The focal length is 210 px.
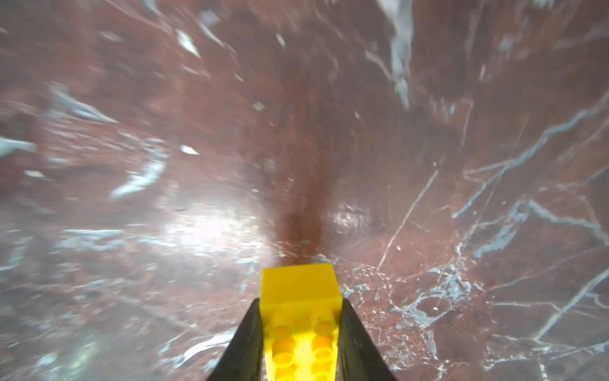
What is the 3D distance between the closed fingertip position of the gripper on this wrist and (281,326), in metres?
0.014

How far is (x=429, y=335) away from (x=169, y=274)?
0.173 metres

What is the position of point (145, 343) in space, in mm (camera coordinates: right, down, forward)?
(-103, 97, 142)

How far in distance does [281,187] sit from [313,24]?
6.5 centimetres

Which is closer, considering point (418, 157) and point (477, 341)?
point (418, 157)

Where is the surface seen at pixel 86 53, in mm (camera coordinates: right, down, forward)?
(-85, -50, 85)

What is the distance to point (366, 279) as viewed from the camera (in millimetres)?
128

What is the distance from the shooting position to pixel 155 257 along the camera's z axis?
0.119m

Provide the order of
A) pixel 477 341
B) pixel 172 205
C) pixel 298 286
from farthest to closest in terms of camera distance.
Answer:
1. pixel 477 341
2. pixel 172 205
3. pixel 298 286

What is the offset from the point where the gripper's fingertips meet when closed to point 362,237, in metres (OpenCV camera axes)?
(0.034, -0.025, 0.023)

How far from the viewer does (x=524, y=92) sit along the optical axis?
0.094 meters

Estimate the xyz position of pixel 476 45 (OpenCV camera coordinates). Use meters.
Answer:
(0.073, -0.054, 0.087)

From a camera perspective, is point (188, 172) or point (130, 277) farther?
point (130, 277)

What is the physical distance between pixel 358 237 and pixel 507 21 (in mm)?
106

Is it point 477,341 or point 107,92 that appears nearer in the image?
point 107,92

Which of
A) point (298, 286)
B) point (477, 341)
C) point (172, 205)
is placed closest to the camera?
point (298, 286)

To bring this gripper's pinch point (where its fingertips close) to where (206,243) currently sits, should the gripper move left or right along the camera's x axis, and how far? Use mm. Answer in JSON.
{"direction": "left", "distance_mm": 52}

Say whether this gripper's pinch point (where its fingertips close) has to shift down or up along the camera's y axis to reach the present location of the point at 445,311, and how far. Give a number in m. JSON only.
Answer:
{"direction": "down", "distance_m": 0.025}

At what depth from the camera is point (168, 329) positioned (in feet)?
0.454

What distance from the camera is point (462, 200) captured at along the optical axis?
11.2 cm

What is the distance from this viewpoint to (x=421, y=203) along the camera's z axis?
0.112 meters

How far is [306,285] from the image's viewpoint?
0.287ft

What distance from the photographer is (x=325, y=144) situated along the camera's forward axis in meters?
0.100

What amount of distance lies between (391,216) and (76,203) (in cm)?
16.1

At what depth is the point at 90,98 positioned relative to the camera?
9.1 cm

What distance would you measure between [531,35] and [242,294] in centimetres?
18.0

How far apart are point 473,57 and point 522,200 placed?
7.7cm
